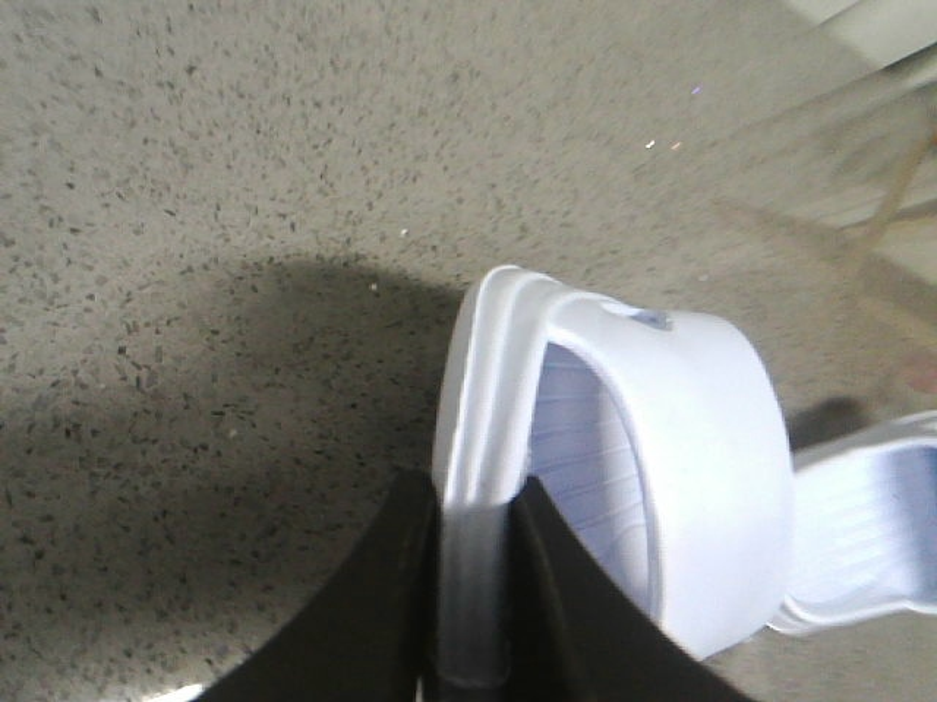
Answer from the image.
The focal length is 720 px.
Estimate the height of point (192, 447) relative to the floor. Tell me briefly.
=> It's 0.0 cm up.
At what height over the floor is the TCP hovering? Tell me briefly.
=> The tips are 9.6 cm up.
